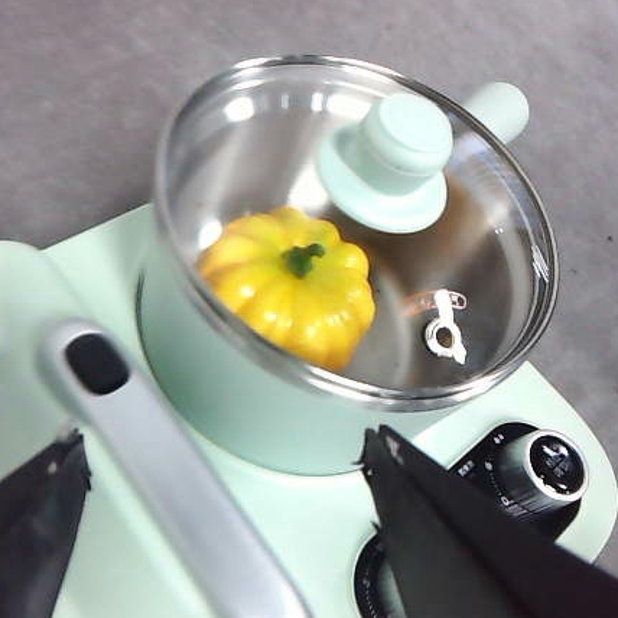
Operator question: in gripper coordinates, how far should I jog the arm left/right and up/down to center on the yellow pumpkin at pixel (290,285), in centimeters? 2.4 centimeters right, 2.0 centimeters down
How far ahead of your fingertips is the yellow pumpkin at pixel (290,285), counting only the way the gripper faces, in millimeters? 147 millimeters
